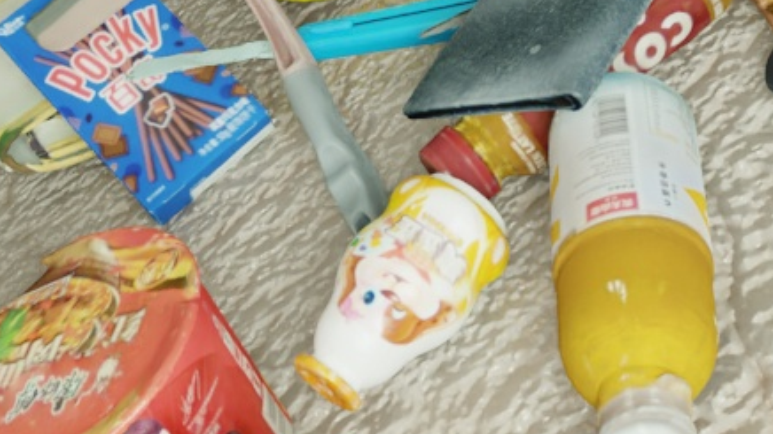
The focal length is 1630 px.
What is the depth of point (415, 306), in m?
0.702
